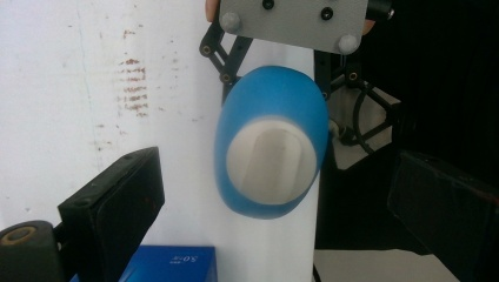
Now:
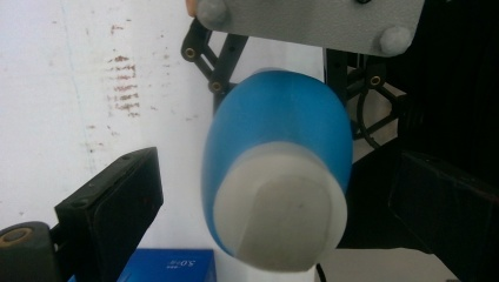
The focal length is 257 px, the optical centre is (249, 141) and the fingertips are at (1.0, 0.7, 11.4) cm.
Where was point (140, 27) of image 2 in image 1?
[151, 32]
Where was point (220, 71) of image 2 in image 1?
[229, 65]
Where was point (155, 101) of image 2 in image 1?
[163, 102]
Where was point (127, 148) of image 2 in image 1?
[134, 147]
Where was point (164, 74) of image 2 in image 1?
[172, 77]
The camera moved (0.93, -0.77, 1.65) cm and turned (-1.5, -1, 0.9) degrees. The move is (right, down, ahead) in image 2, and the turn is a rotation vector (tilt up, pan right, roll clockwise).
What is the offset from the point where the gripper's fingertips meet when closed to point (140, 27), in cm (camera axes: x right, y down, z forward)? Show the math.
Match in image 1: (151, 32)
Lens distortion: small
Corrected for the turn = (151, 32) rotated by (1.5, 1, -0.9) degrees = (153, 26)
Disparity in x = 153 - 140 = 13 px
Pixels from centre = 153 - 249 = -96 px
Depth = (focal length * move right - pixels from centre * move ahead) / disparity = (257 * 0.93 - (-96) * 1.65) / 13 = (239.01 - (-158.4)) / 13 = 397.41 / 13 = 30.6 cm
Right of the camera ≈ -13.1 cm
Down from the camera ≈ -13.7 cm
From the fingertips = (right, down, depth) - fingertips = (-13.1, -13.7, 30.6) - (1.0, 0.7, 11.4) = (-14.1, -14.4, 19.2) cm
Between the fingers? no
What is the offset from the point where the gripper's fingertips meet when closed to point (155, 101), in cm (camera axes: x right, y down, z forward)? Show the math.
Match in image 1: (163, 102)
Lens distortion: small
Corrected for the turn = (163, 102) rotated by (1.5, 1, -0.9) degrees = (167, 97)
Disparity in x = 167 - 155 = 12 px
Pixels from centre = 167 - 249 = -82 px
Depth = (focal length * move right - pixels from centre * move ahead) / disparity = (257 * 0.93 - (-82) * 1.65) / 12 = (239.01 - (-135.3)) / 12 = 374.31 / 12 = 31.2 cm
Right of the camera = (x - centre x) * depth / focal length = (155 - 249) * 31.2 / 257 = -11.4 cm
Down from the camera = (y - centre y) * depth / focal length = (101 - 141) * 31.2 / 257 = -4.9 cm
From the fingertips = (right, down, depth) - fingertips = (-11.4, -4.9, 31.2) - (1.0, 0.7, 11.4) = (-12.4, -5.6, 19.8) cm
Between the fingers? no
